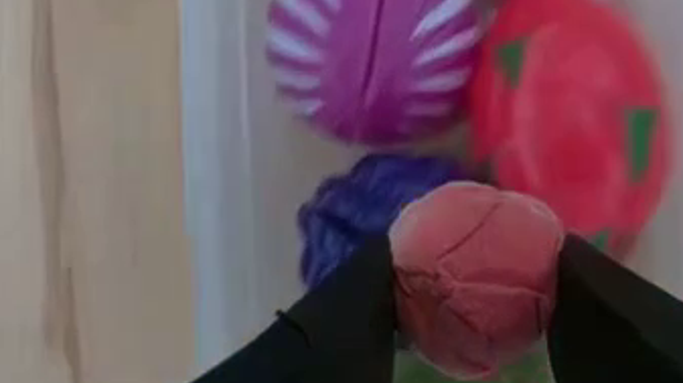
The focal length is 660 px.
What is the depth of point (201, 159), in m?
0.208
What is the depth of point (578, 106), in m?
0.140
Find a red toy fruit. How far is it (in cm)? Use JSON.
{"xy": [570, 112], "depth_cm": 14.0}
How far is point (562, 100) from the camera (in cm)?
14.1
